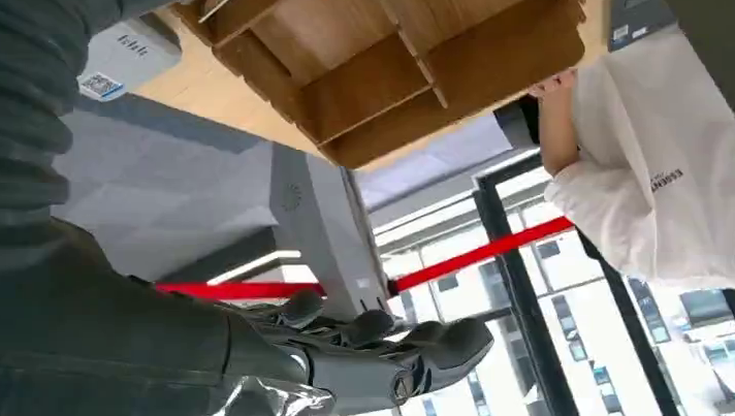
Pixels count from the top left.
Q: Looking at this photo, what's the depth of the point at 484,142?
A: Depth: 303 cm.
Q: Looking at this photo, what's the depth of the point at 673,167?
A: Depth: 81 cm.
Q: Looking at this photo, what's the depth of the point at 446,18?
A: Depth: 32 cm.
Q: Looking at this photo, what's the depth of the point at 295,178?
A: Depth: 149 cm.
